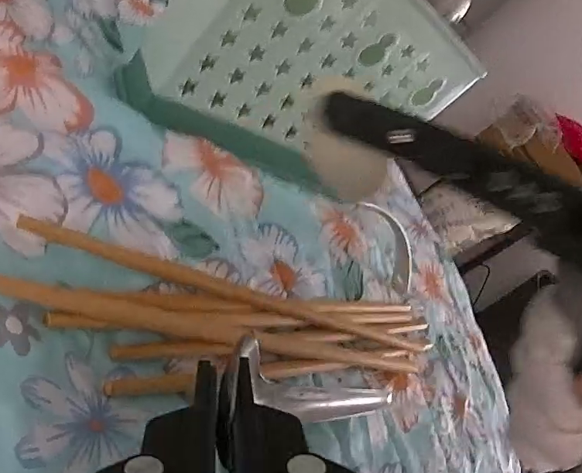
point (81, 12) depth ... 9.3 in.
estimated depth of point (160, 42) ... 8.7 in.
camera-nearest of point (23, 230) and point (312, 286) ... Point (23, 230).
point-to-point distance point (81, 12)–point (309, 358) ... 8.9 in.
point (239, 255) distance from point (23, 230) ... 4.0 in.
point (309, 358) observed depth ... 8.2 in.
